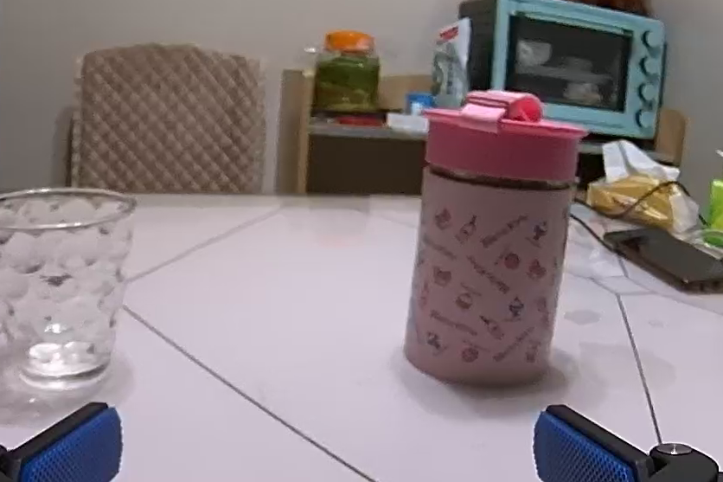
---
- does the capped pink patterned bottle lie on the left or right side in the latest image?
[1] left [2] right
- [2] right
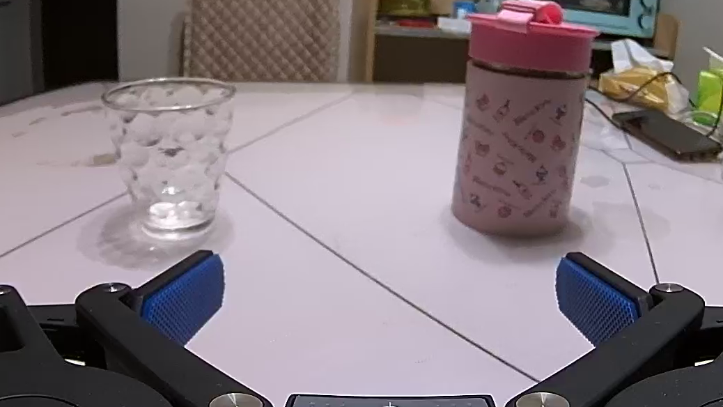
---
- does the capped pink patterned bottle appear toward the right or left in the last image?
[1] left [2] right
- [2] right
